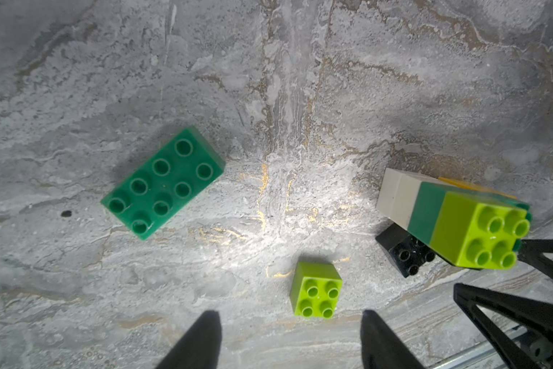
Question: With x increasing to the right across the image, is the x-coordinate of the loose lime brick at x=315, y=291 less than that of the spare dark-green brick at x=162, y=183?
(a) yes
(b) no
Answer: (b) no

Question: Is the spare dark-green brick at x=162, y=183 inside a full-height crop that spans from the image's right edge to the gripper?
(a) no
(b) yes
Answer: (a) no

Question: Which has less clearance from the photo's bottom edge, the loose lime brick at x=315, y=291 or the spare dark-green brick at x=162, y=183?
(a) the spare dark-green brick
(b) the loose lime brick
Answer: (b) the loose lime brick

